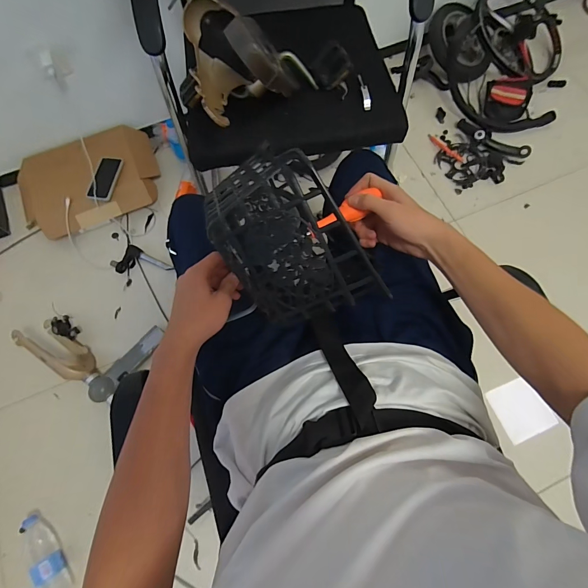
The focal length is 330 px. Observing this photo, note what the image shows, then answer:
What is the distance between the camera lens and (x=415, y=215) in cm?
40.5

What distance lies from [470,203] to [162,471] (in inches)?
48.31

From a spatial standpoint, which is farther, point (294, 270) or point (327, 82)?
point (327, 82)

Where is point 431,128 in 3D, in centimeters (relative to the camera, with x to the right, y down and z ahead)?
(51.6, -62.1, 125.2)

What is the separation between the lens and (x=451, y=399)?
37.4cm

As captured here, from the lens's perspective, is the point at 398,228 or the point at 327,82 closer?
the point at 398,228

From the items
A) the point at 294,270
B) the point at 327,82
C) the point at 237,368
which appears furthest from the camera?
the point at 327,82

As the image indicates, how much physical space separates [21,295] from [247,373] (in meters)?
1.044

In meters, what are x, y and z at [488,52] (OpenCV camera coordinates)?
(0.747, -0.927, 1.284)

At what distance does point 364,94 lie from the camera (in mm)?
716

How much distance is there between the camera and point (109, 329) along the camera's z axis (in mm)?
1059

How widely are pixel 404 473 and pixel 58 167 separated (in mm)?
1274

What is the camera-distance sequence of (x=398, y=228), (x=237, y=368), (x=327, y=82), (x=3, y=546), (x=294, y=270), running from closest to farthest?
(x=294, y=270) → (x=398, y=228) → (x=237, y=368) → (x=327, y=82) → (x=3, y=546)

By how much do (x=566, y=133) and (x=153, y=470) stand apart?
5.353 ft

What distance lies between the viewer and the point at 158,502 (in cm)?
30.0

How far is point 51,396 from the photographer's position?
98.6cm

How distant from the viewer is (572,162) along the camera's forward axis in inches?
46.74

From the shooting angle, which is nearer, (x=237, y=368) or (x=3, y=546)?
(x=237, y=368)

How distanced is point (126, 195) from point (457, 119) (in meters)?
1.228

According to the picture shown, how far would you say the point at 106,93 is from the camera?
112.3 centimetres

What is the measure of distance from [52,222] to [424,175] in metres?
1.279

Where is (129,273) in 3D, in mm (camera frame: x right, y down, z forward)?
(-543, -69, 1099)

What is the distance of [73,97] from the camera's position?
3.360 feet
